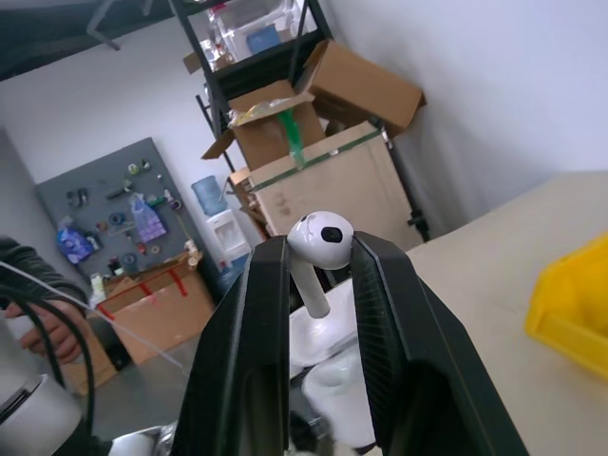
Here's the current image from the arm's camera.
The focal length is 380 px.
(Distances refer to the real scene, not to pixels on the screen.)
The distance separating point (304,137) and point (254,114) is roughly 5.7 inches.
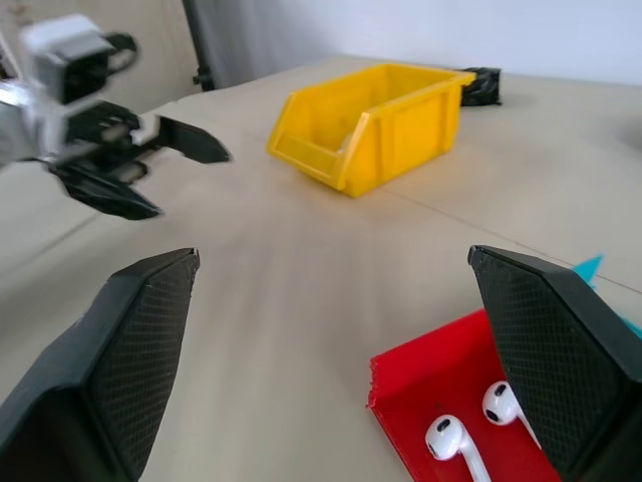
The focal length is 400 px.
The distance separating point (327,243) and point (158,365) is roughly 11.2 inches.
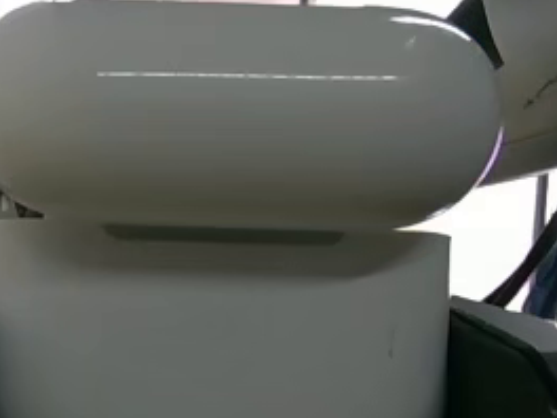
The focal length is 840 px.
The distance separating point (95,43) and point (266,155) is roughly 0.7 inches.
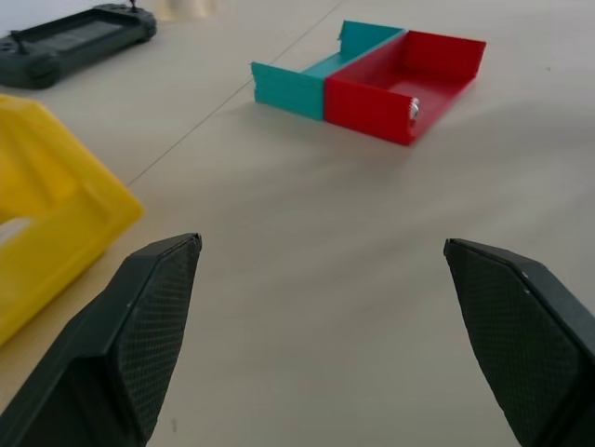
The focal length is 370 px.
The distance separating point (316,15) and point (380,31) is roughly 9.4 inches.
